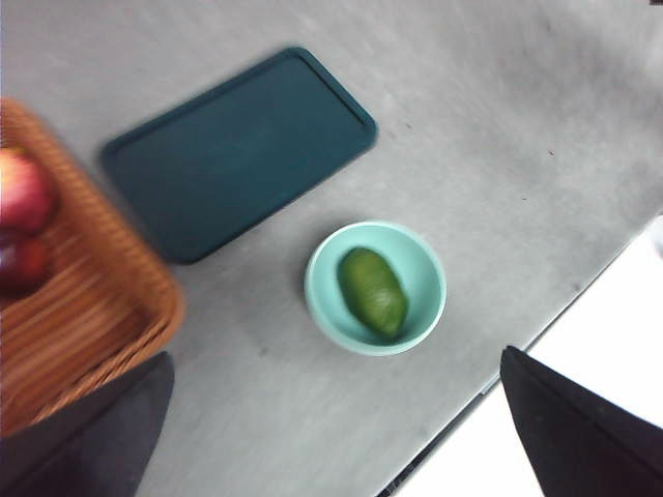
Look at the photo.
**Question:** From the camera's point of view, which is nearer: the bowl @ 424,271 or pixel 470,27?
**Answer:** Should be the bowl @ 424,271.

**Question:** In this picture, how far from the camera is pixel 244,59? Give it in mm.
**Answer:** 554 mm, roughly.

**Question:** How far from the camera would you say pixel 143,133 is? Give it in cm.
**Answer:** It's 50.0 cm away.

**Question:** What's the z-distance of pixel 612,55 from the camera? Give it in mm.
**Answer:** The depth is 611 mm.

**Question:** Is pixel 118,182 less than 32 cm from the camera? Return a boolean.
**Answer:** False

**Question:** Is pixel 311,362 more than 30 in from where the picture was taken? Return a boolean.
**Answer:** False

